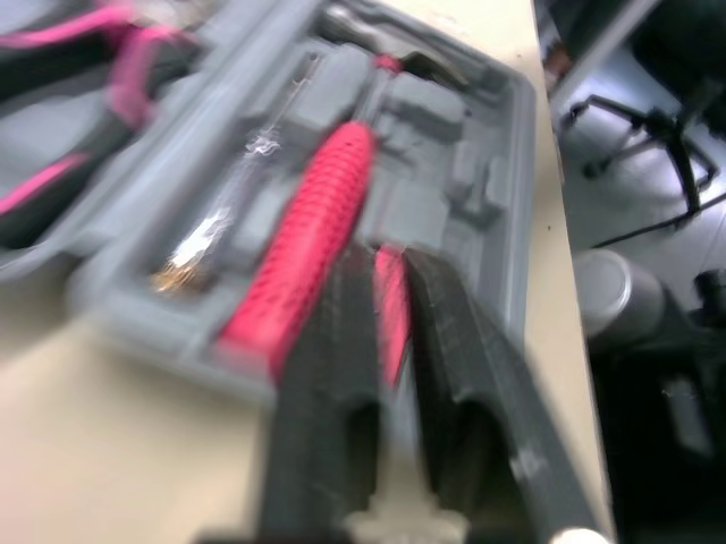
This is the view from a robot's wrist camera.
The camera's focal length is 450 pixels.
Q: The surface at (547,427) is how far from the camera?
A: The camera is 6.0 centimetres from the surface at (547,427).
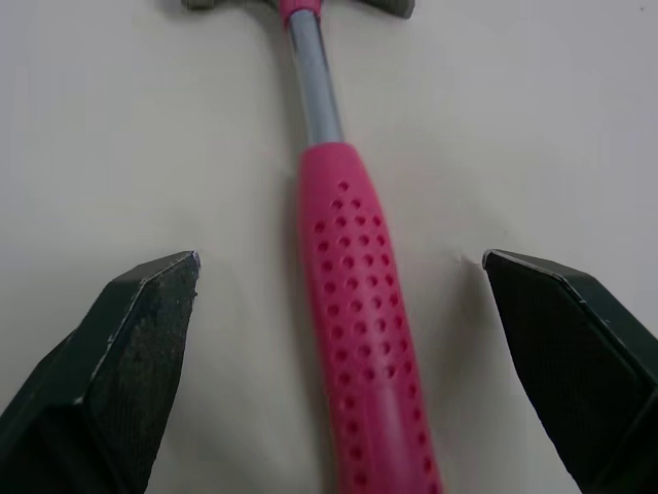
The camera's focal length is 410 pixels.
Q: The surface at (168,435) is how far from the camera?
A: The camera is 8.6 centimetres from the surface at (168,435).
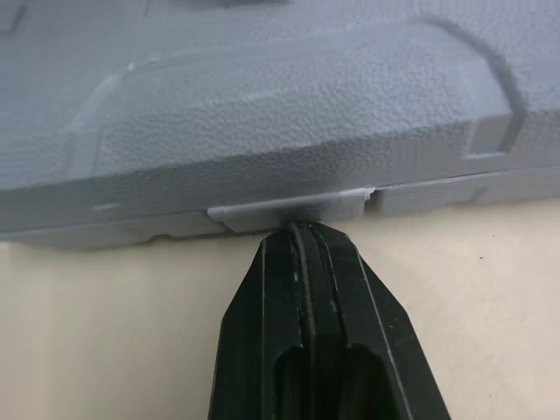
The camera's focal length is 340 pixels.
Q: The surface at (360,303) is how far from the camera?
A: The camera is 6.0 centimetres from the surface at (360,303).
